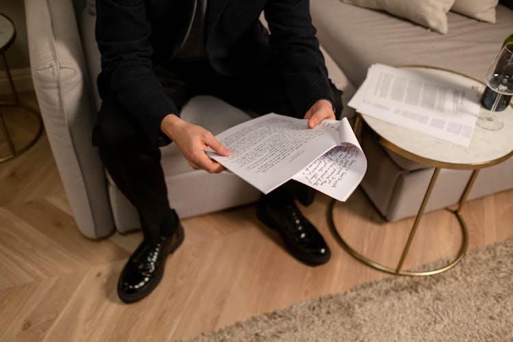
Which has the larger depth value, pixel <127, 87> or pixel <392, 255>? Pixel <392, 255>.
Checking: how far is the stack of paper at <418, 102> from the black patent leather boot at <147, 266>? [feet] 2.6ft.
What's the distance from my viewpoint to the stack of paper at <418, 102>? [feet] 6.2ft.
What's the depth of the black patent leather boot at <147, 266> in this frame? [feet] 6.3ft.
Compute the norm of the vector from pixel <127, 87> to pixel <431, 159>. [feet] 2.4ft.
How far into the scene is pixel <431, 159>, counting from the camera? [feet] 5.7ft.
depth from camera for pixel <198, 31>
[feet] 6.1ft.
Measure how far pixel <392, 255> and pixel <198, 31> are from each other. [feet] 2.6ft.
